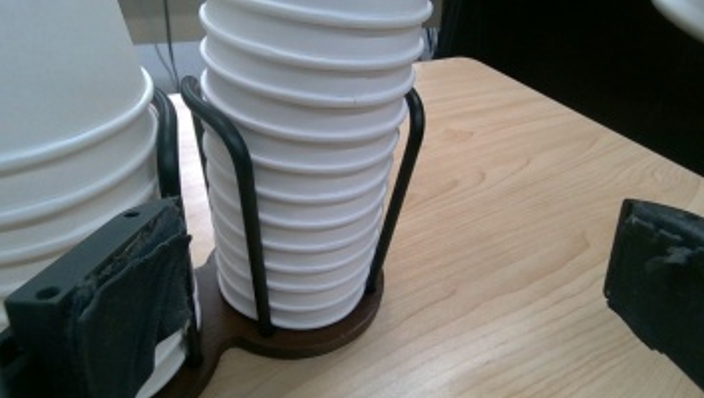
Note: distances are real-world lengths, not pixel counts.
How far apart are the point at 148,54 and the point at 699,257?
167.1 cm

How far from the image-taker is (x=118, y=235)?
0.244ft

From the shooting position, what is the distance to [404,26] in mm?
147

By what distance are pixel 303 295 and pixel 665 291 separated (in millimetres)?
160

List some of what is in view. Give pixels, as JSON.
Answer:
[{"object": "black wire holder", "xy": [245, 194]}]

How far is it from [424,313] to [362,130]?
140 millimetres

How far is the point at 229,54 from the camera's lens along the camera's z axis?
0.151 m

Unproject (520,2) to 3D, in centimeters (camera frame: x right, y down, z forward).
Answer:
(53.4, -62.2, 137.2)

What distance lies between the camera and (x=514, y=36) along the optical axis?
1.421 metres

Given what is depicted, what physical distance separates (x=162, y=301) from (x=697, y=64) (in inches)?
46.21

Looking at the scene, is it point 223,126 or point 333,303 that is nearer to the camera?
point 223,126

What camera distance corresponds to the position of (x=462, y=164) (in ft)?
1.315

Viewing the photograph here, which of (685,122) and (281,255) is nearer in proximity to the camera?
(281,255)

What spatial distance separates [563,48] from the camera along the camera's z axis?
1.233m

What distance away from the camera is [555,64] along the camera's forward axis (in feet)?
4.160

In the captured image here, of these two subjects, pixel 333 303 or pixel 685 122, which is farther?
pixel 685 122

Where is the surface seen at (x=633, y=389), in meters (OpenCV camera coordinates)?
(0.153, 0.103, 0.229)

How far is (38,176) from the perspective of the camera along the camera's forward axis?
11.3cm
